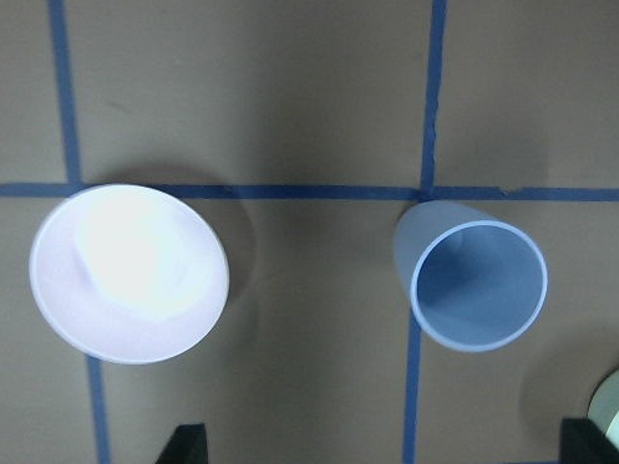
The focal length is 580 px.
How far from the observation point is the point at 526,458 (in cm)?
50.8

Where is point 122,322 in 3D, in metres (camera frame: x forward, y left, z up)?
(0.425, 0.133, -0.065)

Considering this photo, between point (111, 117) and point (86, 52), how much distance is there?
43mm

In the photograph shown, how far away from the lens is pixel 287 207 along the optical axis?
42.4cm

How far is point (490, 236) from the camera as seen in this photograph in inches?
15.27

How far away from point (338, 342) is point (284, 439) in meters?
0.099

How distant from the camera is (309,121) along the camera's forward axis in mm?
404

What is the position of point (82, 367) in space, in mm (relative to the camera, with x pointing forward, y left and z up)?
(457, 173, -104)

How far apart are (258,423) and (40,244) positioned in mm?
222

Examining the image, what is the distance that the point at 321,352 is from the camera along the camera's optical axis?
46.5 centimetres

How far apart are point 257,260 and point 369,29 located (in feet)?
0.599

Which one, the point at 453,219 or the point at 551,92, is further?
the point at 551,92

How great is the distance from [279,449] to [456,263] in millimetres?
220

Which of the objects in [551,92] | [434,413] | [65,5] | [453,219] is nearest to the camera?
[453,219]

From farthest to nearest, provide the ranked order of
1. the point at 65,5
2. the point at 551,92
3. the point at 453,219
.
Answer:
the point at 551,92
the point at 65,5
the point at 453,219

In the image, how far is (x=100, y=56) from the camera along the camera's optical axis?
385 millimetres

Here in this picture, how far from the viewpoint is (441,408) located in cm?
48.8

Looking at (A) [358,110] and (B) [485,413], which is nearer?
(A) [358,110]

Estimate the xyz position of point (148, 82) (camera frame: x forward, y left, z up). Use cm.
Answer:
(39.2, 10.6, 9.9)

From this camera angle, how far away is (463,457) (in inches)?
19.89

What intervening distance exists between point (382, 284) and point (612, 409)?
21.1 cm

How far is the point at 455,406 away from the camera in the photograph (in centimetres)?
48.8

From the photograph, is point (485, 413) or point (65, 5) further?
point (485, 413)
